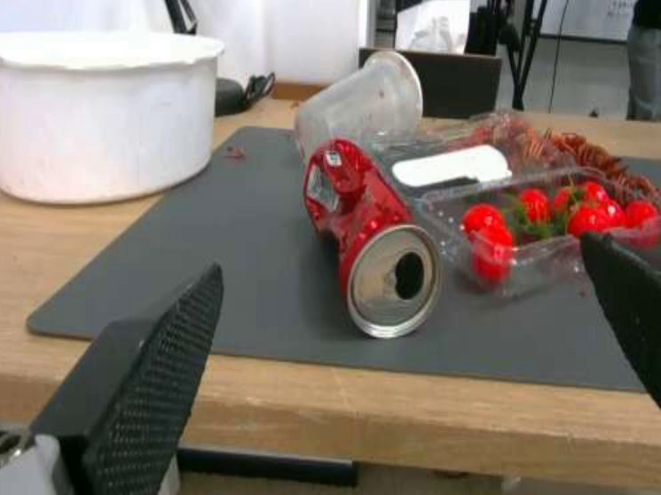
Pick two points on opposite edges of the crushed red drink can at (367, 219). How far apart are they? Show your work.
Actual size ≈ 13.2 cm
Opposite edges: (335, 139), (413, 330)
Size in the image = √((413 − 335)² + (330 − 139)²) = 206 px
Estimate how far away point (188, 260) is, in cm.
29.9
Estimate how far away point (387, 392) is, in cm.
21.0
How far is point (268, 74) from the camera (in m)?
0.790
